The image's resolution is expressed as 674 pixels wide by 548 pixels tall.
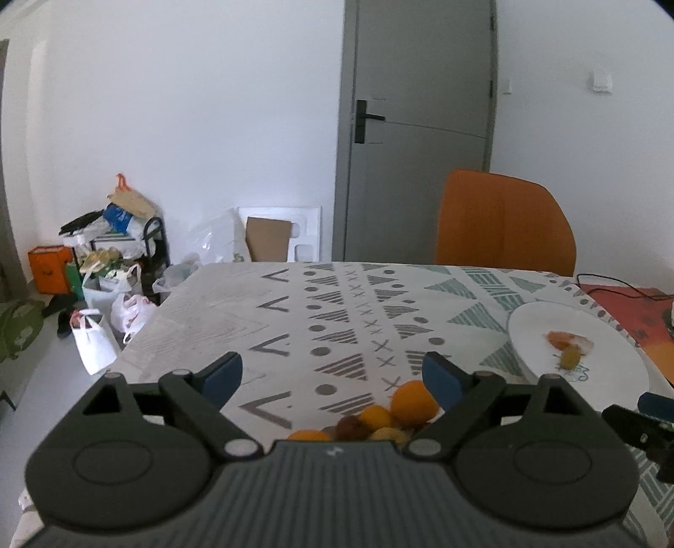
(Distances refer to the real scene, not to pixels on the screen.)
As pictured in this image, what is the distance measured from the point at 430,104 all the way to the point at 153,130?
60.73 inches

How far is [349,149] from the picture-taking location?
60.72 inches

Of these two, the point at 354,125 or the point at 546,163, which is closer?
the point at 546,163

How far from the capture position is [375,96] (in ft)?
4.66

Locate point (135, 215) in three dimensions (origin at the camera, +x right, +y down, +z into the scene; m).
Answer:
(-1.102, -0.370, 1.452)

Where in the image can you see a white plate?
[610,371]

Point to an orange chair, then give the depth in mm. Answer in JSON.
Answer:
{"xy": [505, 223], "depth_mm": 778}

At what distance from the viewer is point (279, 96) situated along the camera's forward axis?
4.596 feet

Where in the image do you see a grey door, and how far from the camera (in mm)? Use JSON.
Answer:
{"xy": [416, 126], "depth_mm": 1498}

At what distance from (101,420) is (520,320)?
39.0cm

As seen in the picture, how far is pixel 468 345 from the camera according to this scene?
33.0 cm

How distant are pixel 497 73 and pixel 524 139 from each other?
0.50 meters

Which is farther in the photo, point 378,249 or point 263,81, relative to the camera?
point 378,249

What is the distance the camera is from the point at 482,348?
0.33 meters

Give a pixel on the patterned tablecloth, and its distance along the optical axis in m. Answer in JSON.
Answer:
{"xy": [337, 320], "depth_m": 0.372}

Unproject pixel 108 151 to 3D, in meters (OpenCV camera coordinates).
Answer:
(-1.379, -0.795, 1.416)

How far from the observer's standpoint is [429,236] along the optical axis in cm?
176.9

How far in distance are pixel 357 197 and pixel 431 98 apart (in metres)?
0.70

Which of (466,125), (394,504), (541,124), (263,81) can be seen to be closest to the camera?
(394,504)

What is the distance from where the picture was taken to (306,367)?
0.29m

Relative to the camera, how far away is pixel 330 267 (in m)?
0.51
